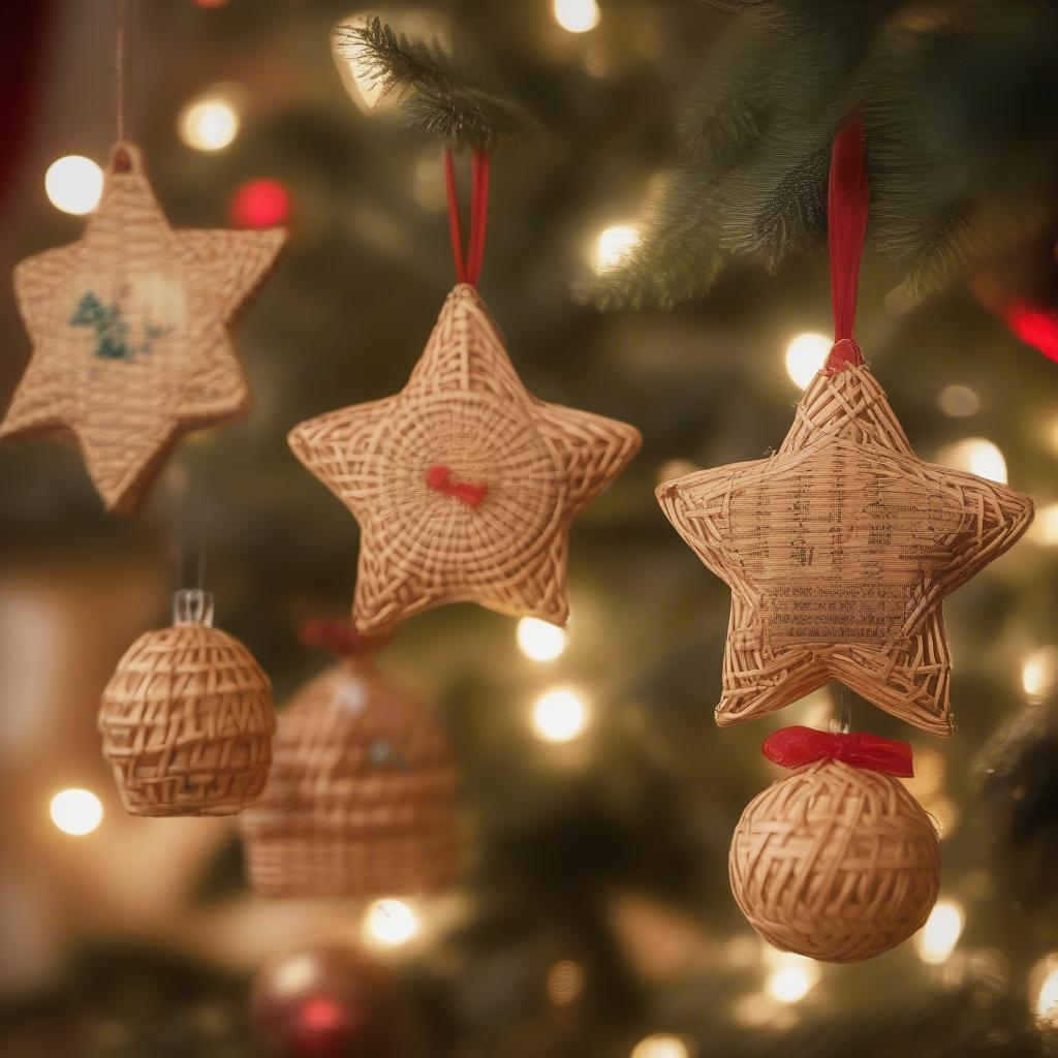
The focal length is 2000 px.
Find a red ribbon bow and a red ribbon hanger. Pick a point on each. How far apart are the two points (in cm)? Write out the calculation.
Red ribbon bow: at (838, 750), depth ≈ 52.1 cm
Red ribbon hanger: at (846, 237), depth ≈ 51.4 cm
Offset in the image plane ≈ 13.3 cm
Depth offset = 52.1 - 51.4 = 0.7 cm
Total distance = √(offset in the image plane² + depth offset²) = √(13.3² + 0.7²) = 13.3 cm
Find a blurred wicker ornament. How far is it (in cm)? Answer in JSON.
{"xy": [353, 789], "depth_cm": 63.9}
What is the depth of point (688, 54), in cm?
59.4
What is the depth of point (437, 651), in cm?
72.2
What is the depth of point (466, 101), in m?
0.539
